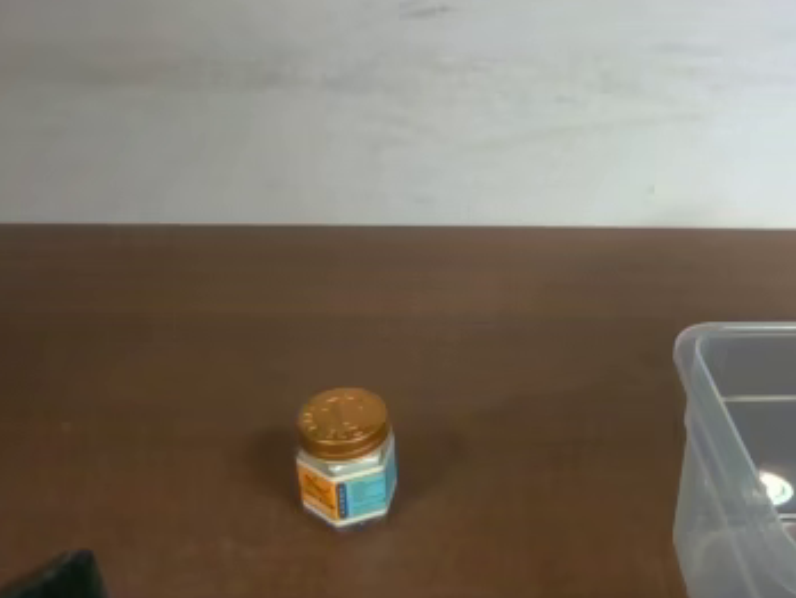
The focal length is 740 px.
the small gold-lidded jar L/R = Left
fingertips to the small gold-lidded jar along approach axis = 194 millimetres
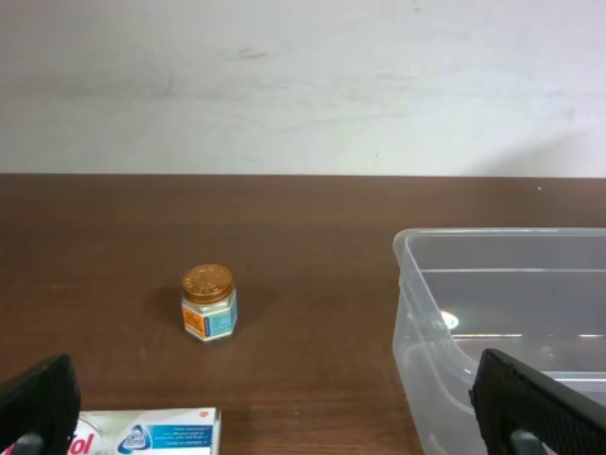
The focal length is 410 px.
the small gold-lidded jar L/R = Left
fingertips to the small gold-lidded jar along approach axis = 193 millimetres
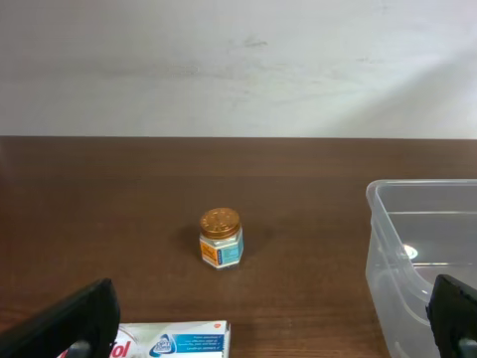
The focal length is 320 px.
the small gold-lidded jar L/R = Left
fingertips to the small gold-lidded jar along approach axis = 201 millimetres
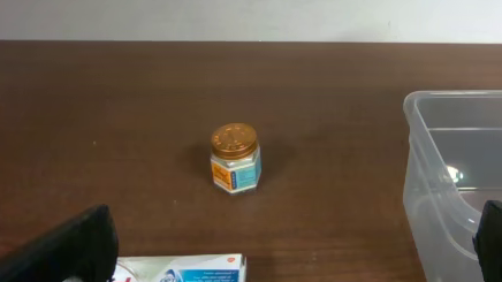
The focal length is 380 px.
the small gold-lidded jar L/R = Left
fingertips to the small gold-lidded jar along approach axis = 192 millimetres
